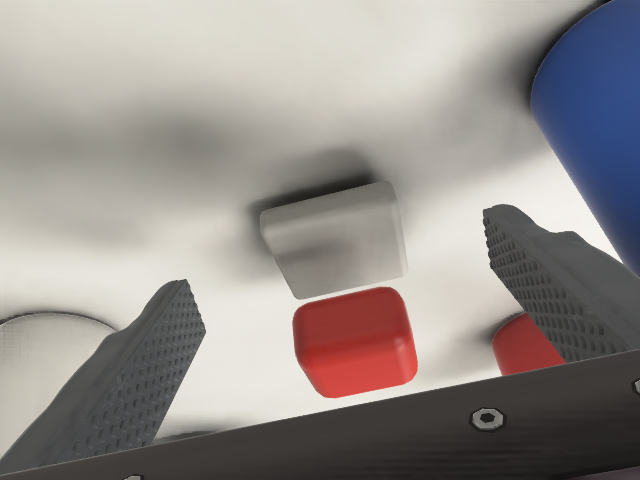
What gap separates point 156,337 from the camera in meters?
0.153

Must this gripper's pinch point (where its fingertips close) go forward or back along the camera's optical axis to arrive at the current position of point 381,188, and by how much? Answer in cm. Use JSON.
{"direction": "forward", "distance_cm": 2.2}

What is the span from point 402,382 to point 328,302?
1.83 inches

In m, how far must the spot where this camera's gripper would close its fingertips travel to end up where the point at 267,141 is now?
0.061

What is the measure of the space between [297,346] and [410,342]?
0.041m

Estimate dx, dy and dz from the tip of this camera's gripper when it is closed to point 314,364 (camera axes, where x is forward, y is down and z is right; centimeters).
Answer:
(-0.5, 3.3, -0.8)

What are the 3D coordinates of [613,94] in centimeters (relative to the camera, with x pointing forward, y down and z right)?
(15.1, -4.4, 9.0)

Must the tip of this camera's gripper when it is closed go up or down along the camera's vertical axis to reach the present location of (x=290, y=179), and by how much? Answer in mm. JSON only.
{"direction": "up", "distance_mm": 39}

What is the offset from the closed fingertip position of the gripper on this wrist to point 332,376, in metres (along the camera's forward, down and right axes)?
(0.002, 0.039, -0.002)

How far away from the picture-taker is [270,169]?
0.693ft

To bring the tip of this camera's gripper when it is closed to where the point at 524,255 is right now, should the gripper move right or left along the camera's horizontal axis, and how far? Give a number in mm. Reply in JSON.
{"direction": "right", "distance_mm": 50}

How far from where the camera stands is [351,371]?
0.186 metres

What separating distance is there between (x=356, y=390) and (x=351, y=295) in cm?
4.2

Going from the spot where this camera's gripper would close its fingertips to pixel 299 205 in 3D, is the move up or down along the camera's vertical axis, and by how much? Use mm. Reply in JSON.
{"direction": "up", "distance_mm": 27}

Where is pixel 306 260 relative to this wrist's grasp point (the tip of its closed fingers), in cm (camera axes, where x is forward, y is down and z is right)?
(4.1, -0.3, -1.3)

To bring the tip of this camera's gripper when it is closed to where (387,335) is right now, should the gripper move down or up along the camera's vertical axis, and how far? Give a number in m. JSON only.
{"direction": "down", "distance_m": 0.021}

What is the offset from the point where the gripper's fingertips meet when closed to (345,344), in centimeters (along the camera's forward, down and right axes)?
(-0.7, 2.5, 0.3)

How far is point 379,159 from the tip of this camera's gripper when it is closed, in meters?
0.059

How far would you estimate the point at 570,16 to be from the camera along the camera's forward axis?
0.172 meters

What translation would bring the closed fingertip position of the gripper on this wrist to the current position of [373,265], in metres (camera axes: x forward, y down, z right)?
(0.050, 0.000, 0.019)
